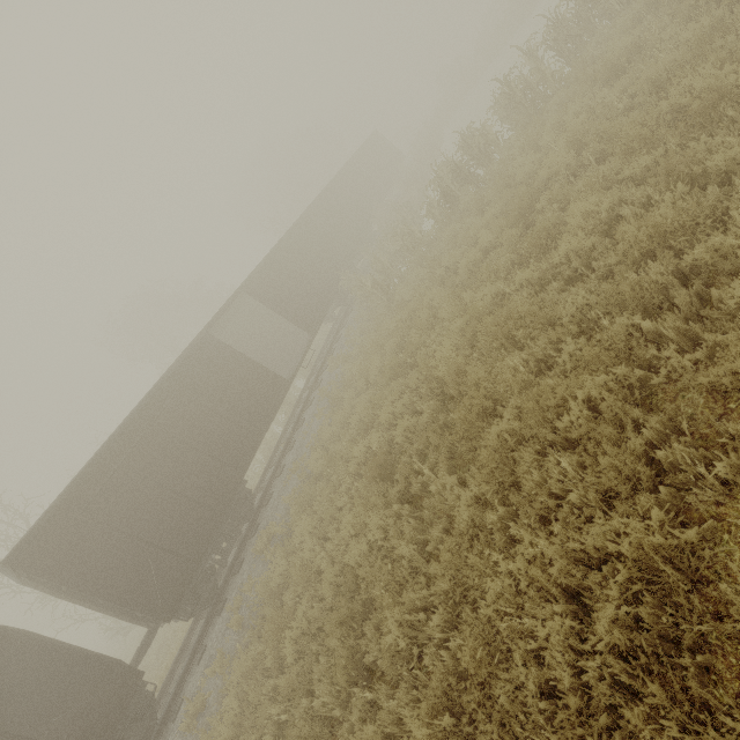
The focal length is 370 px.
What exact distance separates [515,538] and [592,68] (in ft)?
36.3

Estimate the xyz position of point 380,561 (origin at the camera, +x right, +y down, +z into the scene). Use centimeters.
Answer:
(17, 298, 576)

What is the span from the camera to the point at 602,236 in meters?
5.45

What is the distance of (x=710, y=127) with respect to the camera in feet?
15.2

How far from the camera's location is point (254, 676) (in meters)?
6.86

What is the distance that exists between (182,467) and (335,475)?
4700 mm

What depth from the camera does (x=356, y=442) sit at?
9.23 metres

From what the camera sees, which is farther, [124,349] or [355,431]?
[124,349]

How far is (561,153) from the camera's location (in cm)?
735

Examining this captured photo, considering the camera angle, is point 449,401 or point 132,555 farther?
point 132,555

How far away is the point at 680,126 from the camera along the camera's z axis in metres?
4.84

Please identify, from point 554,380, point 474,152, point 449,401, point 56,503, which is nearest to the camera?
point 554,380

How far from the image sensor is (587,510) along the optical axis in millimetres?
3391

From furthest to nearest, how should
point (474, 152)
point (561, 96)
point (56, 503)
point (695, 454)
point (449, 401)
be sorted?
1. point (474, 152)
2. point (561, 96)
3. point (56, 503)
4. point (449, 401)
5. point (695, 454)

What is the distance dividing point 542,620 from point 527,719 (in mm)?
713

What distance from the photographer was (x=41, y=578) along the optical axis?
846cm

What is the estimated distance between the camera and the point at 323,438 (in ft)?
37.0

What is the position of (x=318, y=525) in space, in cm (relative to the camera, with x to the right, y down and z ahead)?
(-118, 356, 846)

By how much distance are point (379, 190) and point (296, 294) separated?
15.3 metres

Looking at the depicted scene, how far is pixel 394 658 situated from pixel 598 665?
8.00 ft

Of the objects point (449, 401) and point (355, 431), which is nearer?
point (449, 401)

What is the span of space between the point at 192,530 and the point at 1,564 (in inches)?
145

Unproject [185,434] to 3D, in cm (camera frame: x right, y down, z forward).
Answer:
(-551, 192, 1106)
